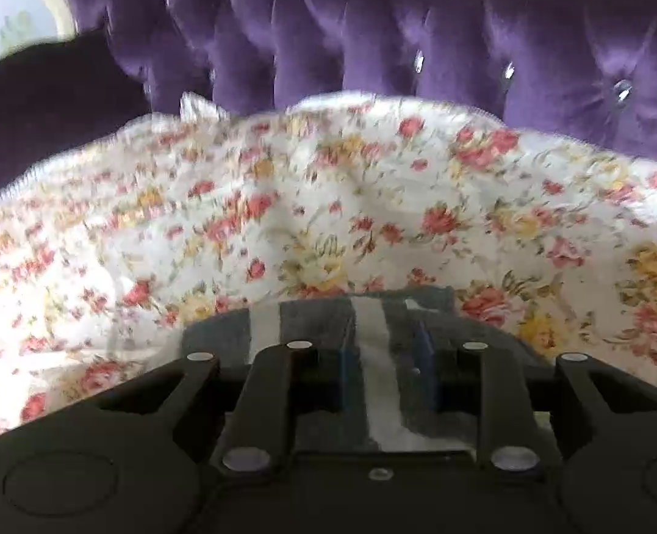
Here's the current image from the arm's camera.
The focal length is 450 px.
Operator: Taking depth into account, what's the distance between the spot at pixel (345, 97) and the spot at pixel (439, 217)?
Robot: 22.1 cm
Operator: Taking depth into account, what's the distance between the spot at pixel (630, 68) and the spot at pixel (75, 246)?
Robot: 43.8 cm
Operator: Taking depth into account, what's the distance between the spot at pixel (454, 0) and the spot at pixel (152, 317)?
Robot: 33.1 cm
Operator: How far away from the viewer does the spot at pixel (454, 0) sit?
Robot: 32.2 cm
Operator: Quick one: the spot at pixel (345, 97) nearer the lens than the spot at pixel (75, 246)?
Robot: no
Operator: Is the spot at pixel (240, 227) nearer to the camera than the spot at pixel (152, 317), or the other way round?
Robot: the spot at pixel (152, 317)
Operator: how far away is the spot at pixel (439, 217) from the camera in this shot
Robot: 26.4 cm
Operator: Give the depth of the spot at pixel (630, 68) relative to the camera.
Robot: 23.1 cm
